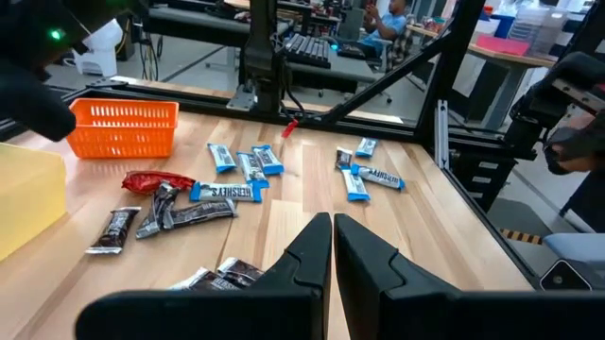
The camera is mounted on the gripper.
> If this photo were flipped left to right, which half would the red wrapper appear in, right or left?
right
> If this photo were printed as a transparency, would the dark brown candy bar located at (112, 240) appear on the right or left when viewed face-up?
left
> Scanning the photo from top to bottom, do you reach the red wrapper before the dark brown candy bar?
yes
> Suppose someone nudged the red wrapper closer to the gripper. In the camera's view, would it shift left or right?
right
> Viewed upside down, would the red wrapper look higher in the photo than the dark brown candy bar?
no
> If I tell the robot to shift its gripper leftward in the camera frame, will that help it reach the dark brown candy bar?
yes
